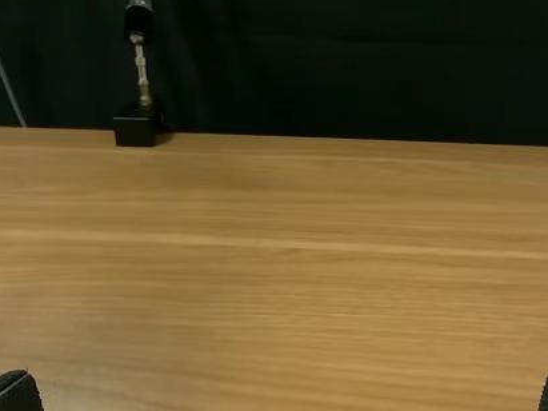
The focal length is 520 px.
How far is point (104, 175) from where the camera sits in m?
0.537

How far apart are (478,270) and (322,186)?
177 mm

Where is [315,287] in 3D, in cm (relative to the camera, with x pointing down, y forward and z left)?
(5.9, 37.4, -3.0)

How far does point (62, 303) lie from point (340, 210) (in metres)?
0.244

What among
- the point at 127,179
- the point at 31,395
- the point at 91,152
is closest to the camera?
the point at 31,395

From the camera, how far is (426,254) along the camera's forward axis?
410 millimetres

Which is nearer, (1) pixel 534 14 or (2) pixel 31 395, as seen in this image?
(2) pixel 31 395

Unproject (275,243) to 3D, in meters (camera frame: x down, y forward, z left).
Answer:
(0.031, 0.425, -0.001)

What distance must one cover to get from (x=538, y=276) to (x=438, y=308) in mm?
92

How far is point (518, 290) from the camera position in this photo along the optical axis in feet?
1.211

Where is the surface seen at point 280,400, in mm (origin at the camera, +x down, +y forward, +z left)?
(109, 286, -4)

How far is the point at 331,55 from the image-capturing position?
0.661m

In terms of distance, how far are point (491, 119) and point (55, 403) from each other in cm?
59.9

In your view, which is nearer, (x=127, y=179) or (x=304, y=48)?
(x=127, y=179)

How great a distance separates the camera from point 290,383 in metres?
0.297

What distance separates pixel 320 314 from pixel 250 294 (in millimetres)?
53

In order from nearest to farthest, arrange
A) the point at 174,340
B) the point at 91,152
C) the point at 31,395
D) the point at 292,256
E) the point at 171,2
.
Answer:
1. the point at 31,395
2. the point at 174,340
3. the point at 292,256
4. the point at 91,152
5. the point at 171,2

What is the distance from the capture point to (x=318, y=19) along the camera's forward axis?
0.643 m

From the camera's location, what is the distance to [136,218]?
0.462 meters

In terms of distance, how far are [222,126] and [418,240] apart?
1.254 ft

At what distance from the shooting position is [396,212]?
466mm

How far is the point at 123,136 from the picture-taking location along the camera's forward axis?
1.974 ft

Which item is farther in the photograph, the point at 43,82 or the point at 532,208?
the point at 43,82
